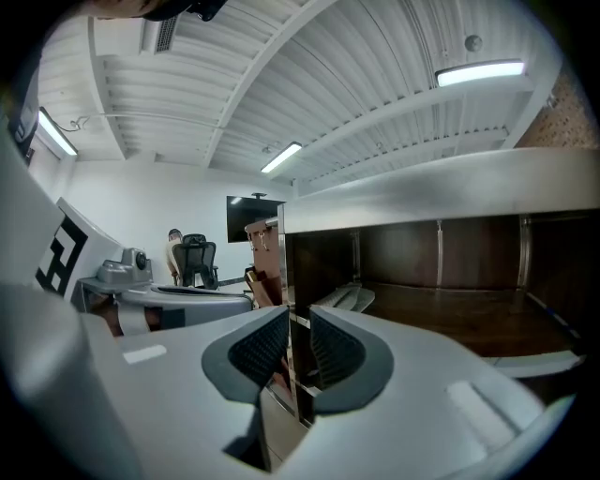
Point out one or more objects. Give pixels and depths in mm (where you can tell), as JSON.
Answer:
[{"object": "shelf", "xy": [450, 314]}, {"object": "slipper", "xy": [342, 298], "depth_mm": 375}]

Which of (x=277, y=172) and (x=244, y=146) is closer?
(x=244, y=146)

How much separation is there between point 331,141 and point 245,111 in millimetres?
1555

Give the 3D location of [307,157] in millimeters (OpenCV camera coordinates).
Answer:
(239, -1854, 3026)

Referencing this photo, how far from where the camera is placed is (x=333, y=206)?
9.57 inches

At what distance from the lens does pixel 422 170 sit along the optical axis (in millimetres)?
135

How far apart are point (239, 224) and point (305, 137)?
201.3 centimetres

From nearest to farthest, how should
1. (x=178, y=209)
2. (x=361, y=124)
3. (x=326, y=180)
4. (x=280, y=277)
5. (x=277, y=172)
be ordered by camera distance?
(x=280, y=277)
(x=361, y=124)
(x=178, y=209)
(x=277, y=172)
(x=326, y=180)

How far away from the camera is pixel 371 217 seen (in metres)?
0.194

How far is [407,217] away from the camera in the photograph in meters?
0.157

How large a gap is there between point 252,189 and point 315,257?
3.490m

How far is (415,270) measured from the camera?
448 millimetres

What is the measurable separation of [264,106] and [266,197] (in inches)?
91.41

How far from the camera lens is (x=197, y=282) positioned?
1.435 meters

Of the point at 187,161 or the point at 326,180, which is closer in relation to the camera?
the point at 187,161

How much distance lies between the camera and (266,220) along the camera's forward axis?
1.415 ft

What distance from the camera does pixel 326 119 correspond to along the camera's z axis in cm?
190.5

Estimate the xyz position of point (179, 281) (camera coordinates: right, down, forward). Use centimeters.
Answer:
(-143.6, 54.7, 138.3)
